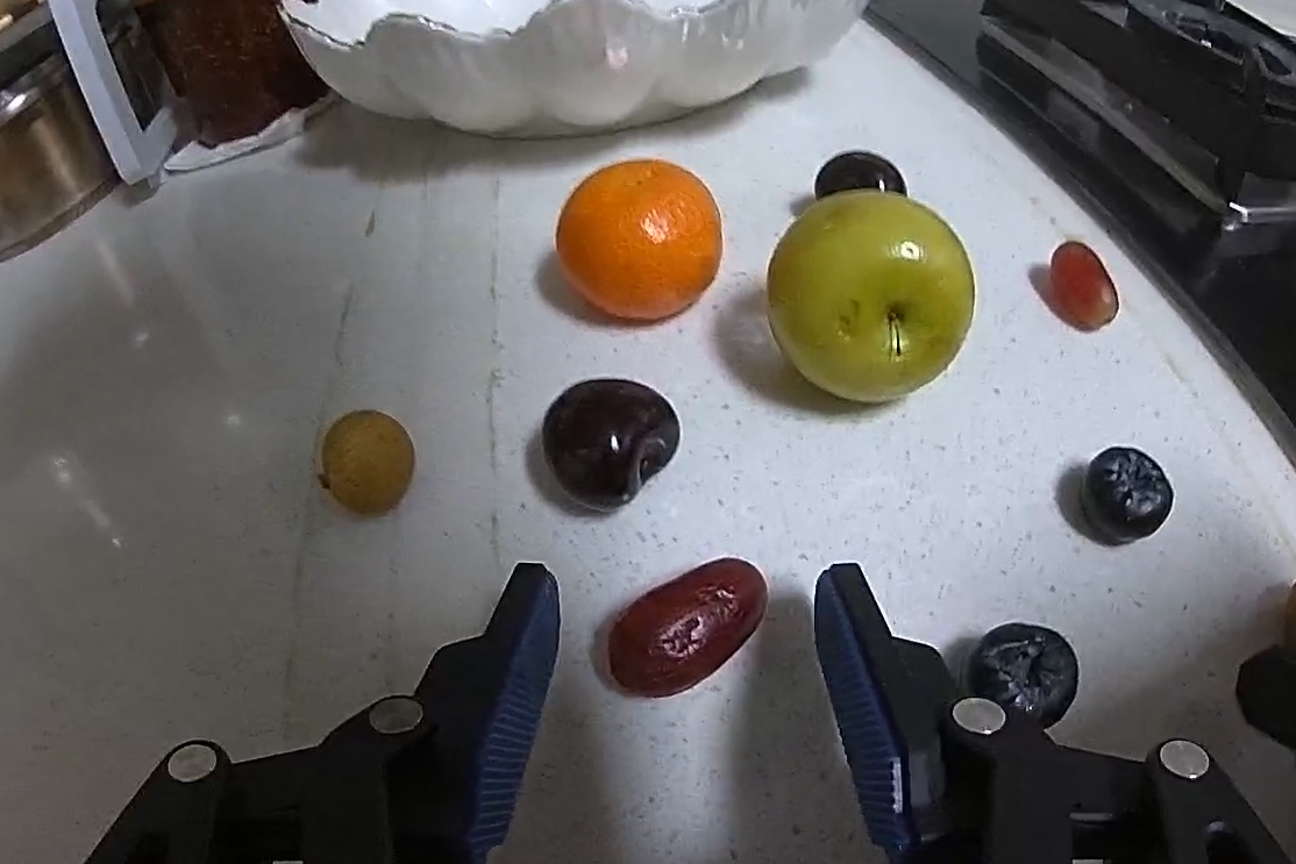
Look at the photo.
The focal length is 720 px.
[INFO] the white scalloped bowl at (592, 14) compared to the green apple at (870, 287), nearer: The green apple.
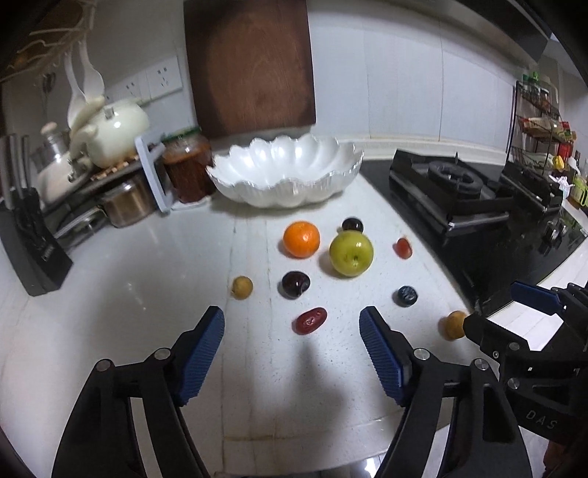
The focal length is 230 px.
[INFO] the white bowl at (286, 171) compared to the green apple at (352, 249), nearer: The green apple.
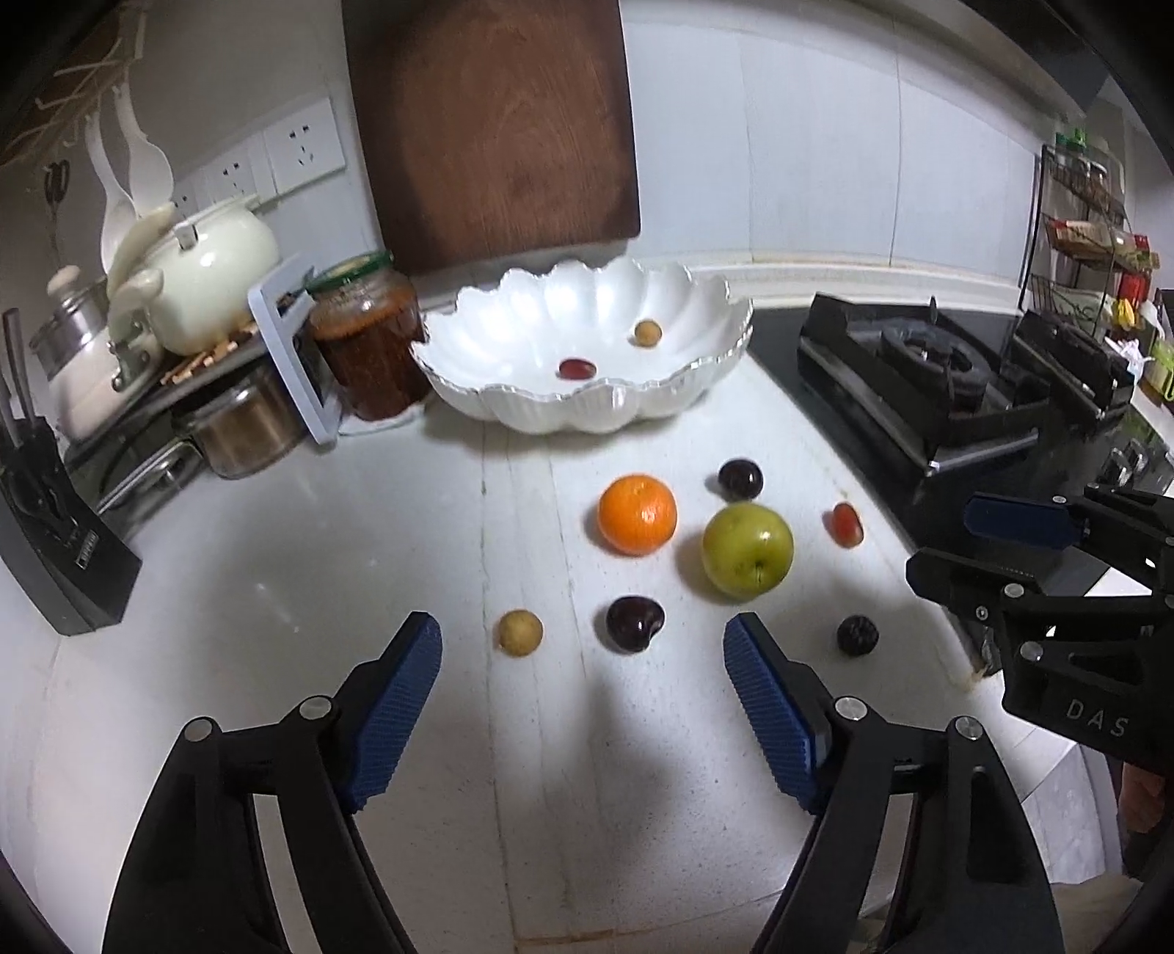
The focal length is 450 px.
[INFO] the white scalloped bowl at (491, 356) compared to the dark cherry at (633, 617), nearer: The dark cherry.
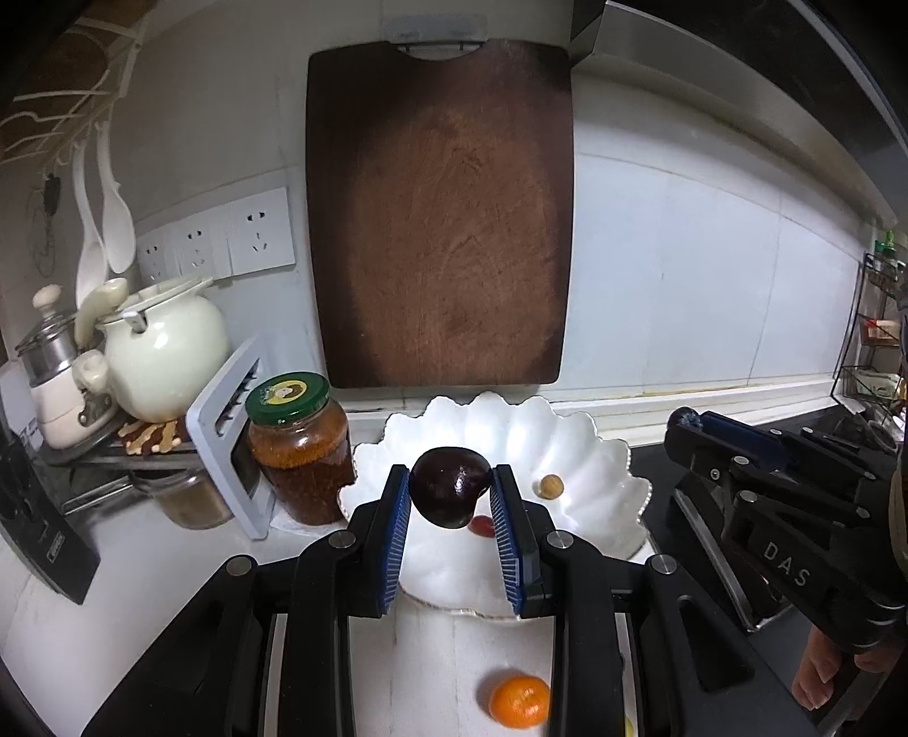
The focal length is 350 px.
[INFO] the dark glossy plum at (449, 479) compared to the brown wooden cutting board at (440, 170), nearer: The dark glossy plum.
